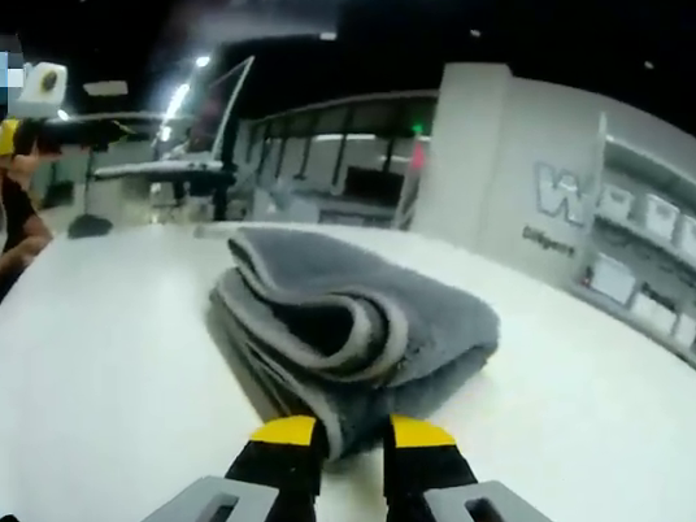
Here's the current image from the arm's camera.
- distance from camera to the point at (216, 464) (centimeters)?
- 9 cm
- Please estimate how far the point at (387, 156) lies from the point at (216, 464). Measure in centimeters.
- 404 cm
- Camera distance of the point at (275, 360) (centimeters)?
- 13 cm
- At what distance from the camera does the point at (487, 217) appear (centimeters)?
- 241 cm
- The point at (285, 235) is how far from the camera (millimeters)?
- 229 mm
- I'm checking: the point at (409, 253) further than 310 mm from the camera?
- Yep
